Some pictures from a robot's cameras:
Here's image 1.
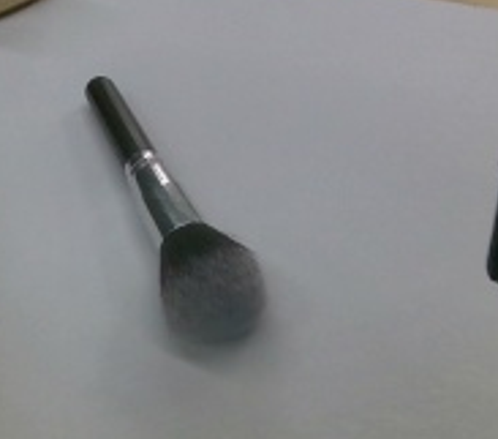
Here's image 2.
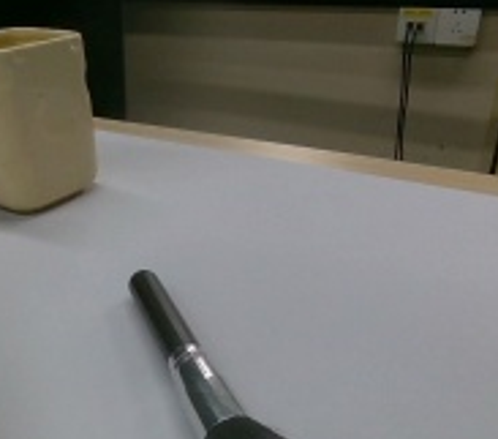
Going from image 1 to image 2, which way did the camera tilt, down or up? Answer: Up.
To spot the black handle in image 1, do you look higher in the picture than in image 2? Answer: Yes.
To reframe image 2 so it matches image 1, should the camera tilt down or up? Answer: Down.
